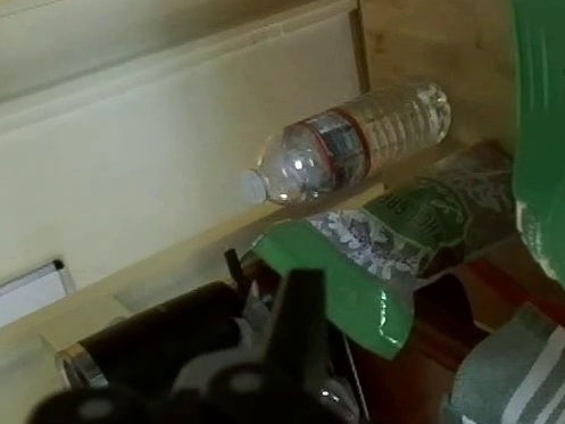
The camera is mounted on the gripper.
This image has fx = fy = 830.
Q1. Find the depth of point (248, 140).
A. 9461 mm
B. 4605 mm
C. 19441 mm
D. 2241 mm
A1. D

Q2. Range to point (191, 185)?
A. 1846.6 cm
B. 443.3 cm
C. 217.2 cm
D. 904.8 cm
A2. C

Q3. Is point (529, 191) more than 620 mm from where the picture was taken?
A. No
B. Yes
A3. A

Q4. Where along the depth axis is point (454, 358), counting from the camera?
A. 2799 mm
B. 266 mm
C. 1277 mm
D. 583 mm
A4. D

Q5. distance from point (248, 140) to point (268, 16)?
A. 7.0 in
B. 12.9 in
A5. B

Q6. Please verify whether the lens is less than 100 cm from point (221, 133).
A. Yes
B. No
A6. B

